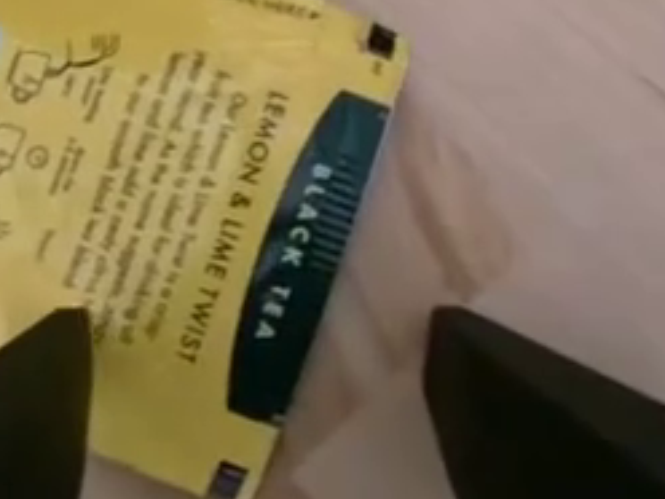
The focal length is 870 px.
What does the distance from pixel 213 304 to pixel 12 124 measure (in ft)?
0.116

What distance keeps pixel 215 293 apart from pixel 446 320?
2.8 centimetres

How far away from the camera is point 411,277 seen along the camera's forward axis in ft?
0.362

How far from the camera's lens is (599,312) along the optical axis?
109 millimetres

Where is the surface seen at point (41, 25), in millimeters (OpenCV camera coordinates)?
(-39, -30, 110)

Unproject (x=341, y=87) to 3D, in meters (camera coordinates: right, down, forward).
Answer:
(0.001, -0.020, 0.110)

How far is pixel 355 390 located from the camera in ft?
0.359

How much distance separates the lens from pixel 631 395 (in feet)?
0.276

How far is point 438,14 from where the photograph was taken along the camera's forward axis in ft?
0.370

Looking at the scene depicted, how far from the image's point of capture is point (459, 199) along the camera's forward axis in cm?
11.1

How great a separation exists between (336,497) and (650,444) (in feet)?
0.146

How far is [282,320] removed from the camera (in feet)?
0.353

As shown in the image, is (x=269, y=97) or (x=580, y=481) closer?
(x=580, y=481)

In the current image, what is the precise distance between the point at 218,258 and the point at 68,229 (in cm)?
2.0

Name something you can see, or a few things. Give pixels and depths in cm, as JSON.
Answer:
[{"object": "yellow sachet", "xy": [105, 178], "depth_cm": 10.8}]

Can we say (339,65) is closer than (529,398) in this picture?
No

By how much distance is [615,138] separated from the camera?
111mm
